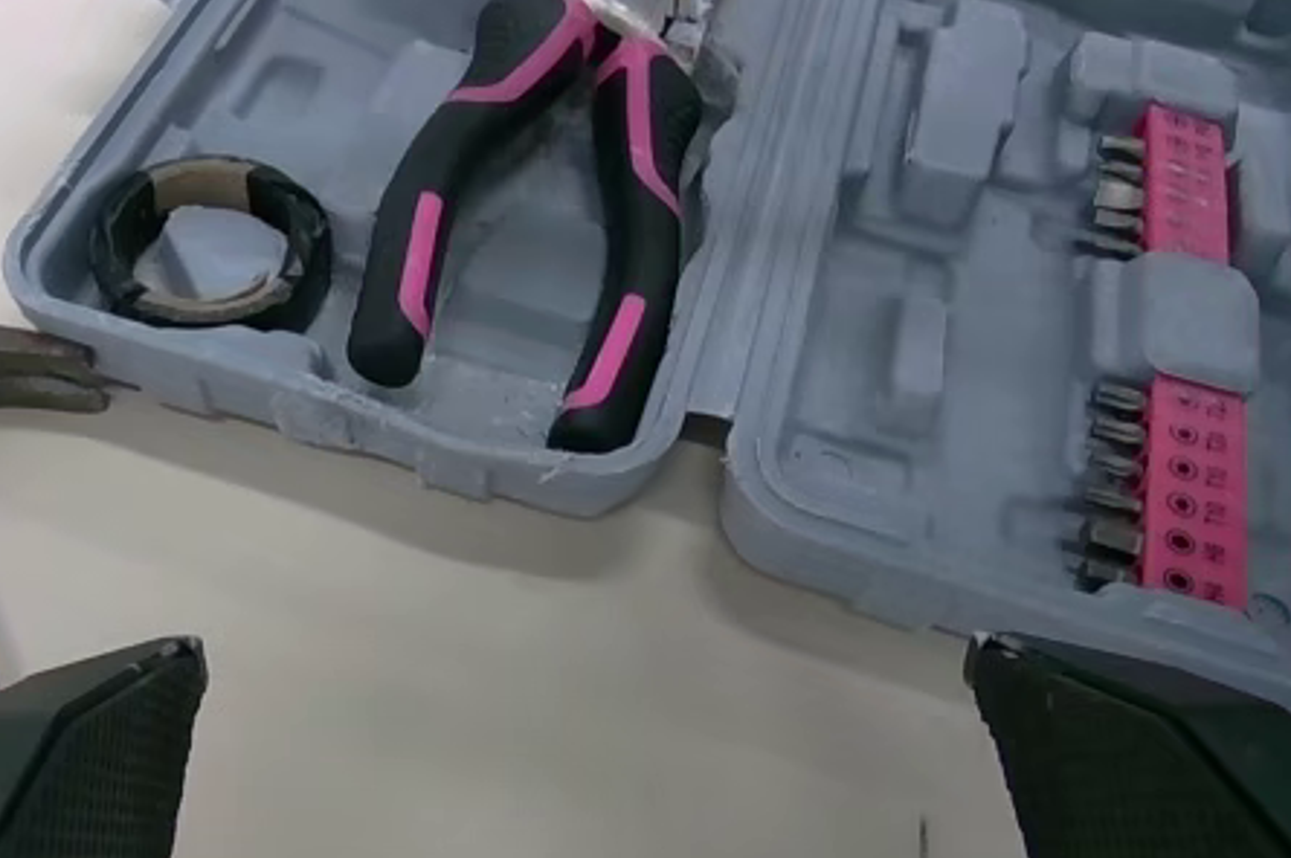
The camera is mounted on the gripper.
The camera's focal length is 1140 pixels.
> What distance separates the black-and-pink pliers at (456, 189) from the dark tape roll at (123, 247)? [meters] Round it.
0.06
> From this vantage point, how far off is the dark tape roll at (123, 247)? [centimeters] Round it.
21
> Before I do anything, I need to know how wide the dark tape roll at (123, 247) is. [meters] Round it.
0.04
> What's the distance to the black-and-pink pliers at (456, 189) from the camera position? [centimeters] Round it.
21
